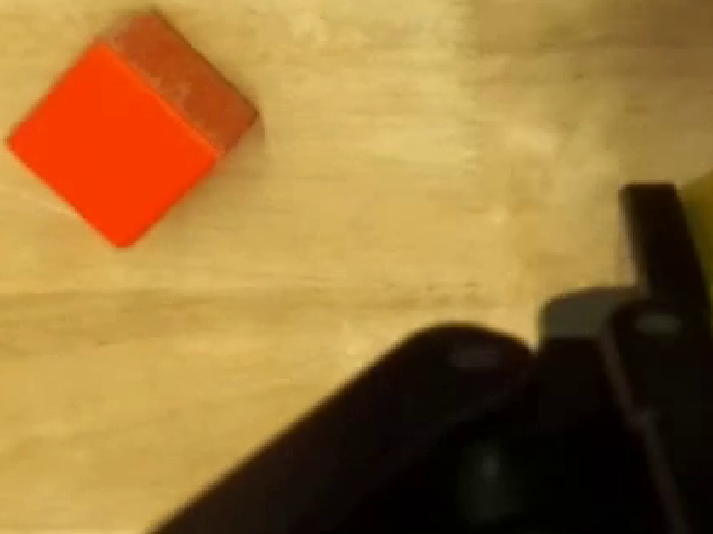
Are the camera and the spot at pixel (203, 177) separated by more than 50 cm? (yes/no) No
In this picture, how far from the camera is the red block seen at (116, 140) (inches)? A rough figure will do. The camera is 11 in from the red block seen at (116, 140).
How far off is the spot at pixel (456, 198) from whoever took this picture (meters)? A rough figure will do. The depth is 0.31 m.
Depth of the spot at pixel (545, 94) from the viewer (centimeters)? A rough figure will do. Looks like 29 cm.
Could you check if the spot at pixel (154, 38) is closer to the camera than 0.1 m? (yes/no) No
